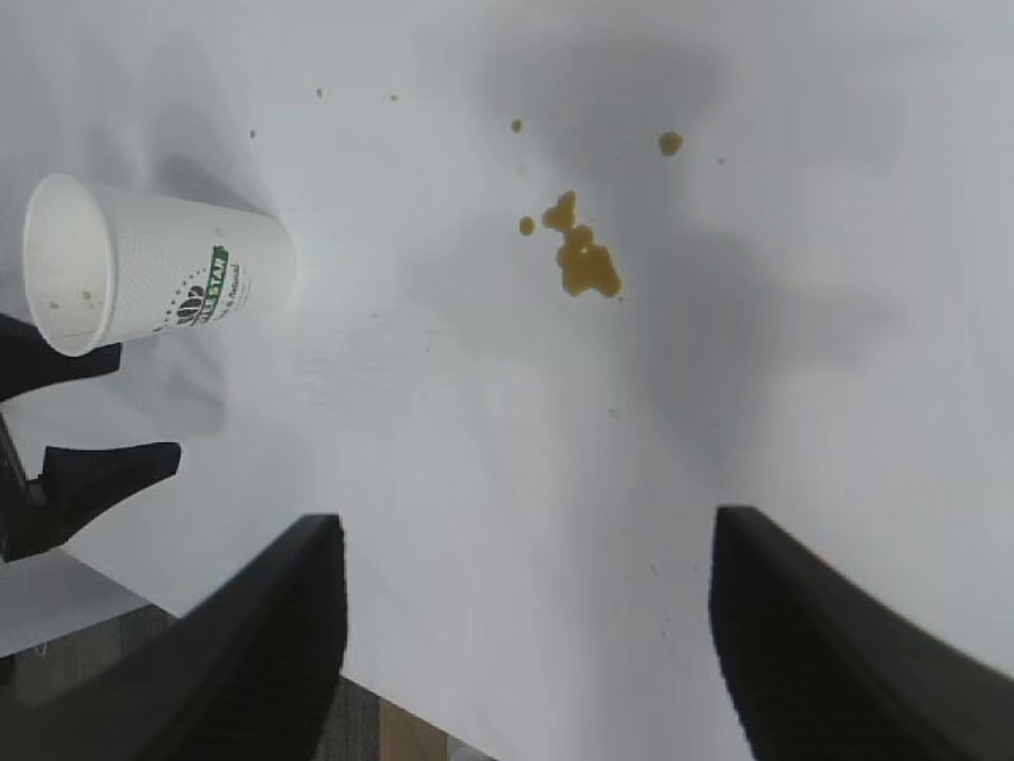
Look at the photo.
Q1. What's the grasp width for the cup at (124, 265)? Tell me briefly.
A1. Close to 6.3 centimetres.

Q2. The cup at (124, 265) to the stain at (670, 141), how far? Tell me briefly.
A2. Best guess: 22.6 centimetres.

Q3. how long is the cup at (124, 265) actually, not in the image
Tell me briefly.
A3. Around 11.6 centimetres, longest side.

